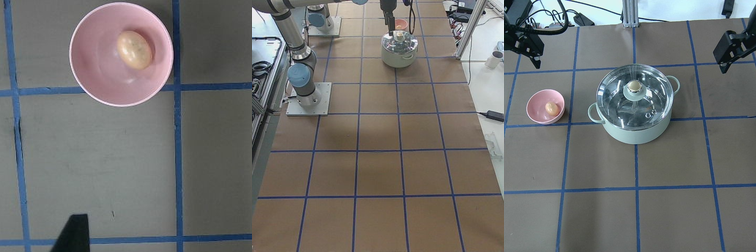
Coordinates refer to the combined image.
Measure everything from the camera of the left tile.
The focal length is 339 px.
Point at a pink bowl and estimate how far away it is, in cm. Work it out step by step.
Location: (104, 78)
Endpoints: (121, 2), (121, 106)
Span in the image = 106 - 2 = 104 px
True span ≈ 13.4 cm
Distance = focal length * true span / span in the image = 339 * 13.4 / 104 = 43.7 cm
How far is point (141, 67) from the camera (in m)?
0.477
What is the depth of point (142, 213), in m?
0.524
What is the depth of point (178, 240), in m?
0.529
